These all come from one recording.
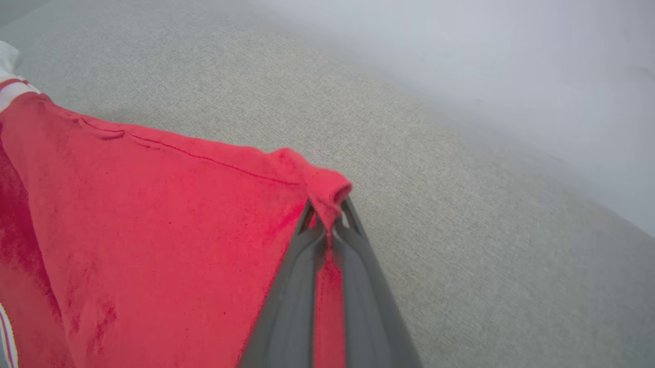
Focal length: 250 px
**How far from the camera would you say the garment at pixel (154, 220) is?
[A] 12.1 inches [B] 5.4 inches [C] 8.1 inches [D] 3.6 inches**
[C]

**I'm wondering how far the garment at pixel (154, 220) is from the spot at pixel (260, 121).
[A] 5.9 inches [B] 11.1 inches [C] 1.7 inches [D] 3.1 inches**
[A]

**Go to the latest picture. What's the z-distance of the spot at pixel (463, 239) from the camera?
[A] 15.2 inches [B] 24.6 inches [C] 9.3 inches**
[C]

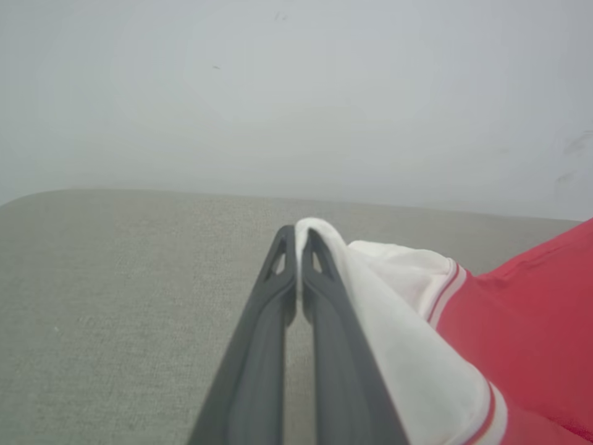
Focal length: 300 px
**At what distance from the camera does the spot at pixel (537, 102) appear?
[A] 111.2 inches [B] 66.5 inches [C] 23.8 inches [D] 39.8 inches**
[C]

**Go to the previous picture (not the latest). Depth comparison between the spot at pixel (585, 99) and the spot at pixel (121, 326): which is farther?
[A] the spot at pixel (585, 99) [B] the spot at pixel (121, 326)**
[A]

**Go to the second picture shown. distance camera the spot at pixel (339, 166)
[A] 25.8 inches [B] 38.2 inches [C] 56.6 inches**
[A]

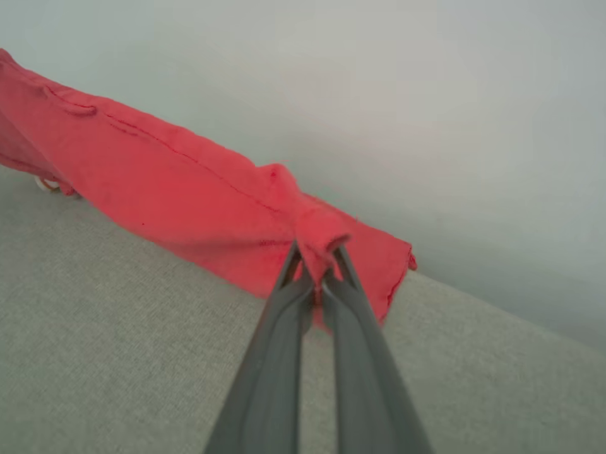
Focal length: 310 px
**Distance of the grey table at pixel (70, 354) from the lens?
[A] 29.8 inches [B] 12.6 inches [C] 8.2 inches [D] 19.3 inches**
[C]

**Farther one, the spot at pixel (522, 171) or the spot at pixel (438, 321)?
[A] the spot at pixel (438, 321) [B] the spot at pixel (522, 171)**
[B]

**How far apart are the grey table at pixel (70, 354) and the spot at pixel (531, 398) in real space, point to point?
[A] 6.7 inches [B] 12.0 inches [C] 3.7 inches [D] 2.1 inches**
[B]

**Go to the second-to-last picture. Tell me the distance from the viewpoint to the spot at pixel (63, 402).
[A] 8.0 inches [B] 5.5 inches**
[A]

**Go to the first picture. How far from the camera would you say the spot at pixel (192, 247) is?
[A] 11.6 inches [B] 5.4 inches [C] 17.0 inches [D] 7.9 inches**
[D]

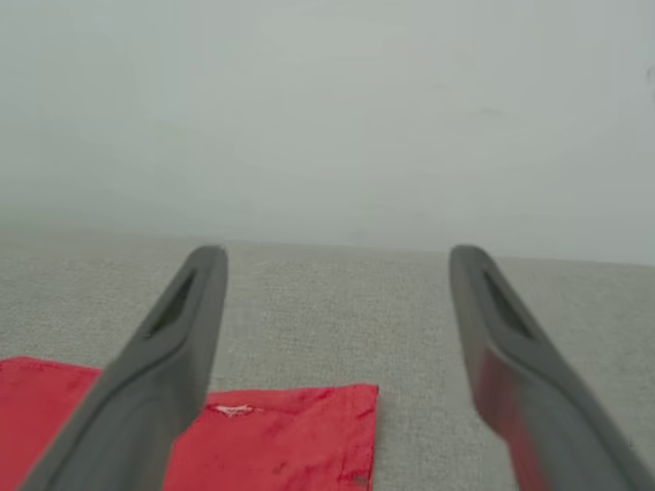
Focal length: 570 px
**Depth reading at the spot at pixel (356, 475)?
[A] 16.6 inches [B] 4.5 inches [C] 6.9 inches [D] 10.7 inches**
[D]

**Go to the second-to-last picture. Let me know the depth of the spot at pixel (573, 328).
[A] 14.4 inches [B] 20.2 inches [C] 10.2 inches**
[A]

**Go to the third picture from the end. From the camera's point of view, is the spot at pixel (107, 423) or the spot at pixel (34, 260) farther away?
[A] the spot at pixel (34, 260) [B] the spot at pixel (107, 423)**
[A]

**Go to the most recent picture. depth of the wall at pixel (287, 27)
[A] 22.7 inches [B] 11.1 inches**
[A]

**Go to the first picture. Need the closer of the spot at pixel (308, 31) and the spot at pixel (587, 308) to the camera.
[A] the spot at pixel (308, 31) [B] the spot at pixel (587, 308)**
[B]

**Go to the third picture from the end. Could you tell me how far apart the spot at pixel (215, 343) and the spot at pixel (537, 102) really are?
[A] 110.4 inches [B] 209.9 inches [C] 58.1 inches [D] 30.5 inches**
[D]

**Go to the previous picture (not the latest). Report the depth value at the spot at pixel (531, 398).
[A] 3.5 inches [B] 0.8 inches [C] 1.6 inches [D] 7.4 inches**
[D]

